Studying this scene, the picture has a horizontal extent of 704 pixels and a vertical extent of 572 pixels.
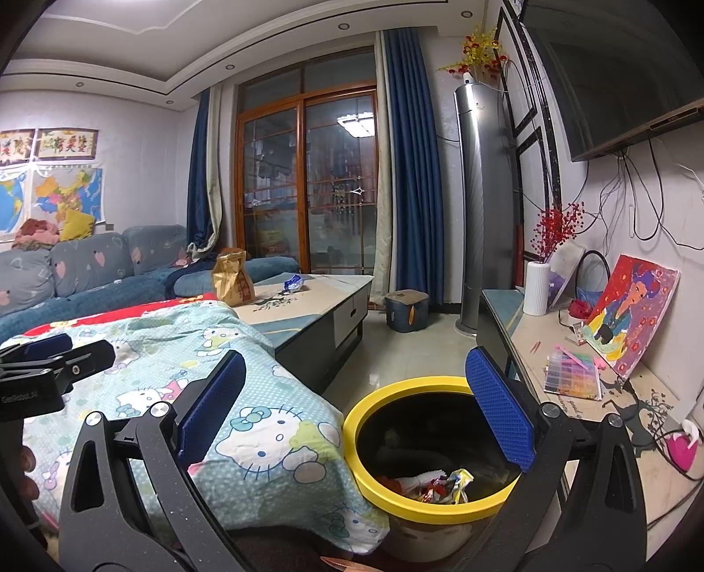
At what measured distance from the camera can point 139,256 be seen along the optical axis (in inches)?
87.14

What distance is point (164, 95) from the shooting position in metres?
2.140

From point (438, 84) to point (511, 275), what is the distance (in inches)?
66.67

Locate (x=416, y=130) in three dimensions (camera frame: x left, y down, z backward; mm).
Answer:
(-502, -1165, -1846)

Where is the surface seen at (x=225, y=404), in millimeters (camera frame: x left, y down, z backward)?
(46, 45, -83)

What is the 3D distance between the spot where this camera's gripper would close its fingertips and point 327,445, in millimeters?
167

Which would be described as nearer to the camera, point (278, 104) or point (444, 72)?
point (444, 72)

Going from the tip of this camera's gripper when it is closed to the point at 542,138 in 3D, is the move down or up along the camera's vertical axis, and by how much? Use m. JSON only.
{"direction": "up", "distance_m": 0.801}

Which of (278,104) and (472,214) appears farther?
(278,104)

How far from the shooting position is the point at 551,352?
56.3 cm

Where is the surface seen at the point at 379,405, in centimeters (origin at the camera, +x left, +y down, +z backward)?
(-4.1, 18.6, -37.1)

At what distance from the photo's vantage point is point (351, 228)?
2.561 m

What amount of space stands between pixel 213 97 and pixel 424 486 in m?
3.665

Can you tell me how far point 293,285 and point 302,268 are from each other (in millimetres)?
1305

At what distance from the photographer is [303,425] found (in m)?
0.246

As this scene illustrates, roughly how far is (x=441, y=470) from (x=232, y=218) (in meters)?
2.953

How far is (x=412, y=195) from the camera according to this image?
1940 millimetres

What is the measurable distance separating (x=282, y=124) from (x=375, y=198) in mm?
1323

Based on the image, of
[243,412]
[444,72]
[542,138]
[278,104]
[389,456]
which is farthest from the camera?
[278,104]

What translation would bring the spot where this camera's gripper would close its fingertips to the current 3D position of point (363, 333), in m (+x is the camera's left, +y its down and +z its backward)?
(-0.081, 0.335, -1.753)

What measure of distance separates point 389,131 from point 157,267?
8.743 ft

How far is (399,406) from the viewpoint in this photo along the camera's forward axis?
0.391m

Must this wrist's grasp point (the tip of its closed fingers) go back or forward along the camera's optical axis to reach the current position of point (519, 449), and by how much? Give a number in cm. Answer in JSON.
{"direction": "back", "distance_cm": 7.1}

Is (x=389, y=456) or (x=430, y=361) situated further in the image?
(x=430, y=361)

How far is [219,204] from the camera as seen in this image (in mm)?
2597

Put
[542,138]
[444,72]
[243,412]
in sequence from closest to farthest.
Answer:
[243,412]
[542,138]
[444,72]

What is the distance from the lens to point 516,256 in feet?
5.373
